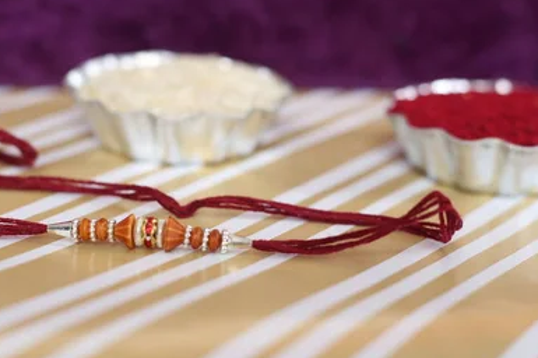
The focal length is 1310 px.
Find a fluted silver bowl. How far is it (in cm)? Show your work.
Location: (165, 126)
Edge pixels: (76, 101), (263, 129)
Apparent size = sqrt((263 - 76)^2 + (129 - 101)^2) = 189 px
Actual size ≈ 5.5 cm
Distance = focal length * actual size / apparent size = 1310 * 5.5 / 189 = 38.1 cm
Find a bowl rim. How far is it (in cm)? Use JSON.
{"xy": [500, 90], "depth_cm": 42.3}
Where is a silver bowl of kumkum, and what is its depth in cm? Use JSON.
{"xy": [496, 151], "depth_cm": 36.0}
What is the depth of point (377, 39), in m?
0.46
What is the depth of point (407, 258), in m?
0.33
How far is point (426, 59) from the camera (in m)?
0.47
